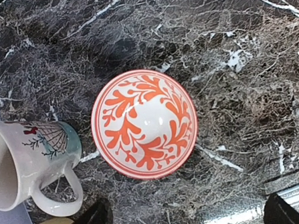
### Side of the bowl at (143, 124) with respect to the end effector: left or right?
left

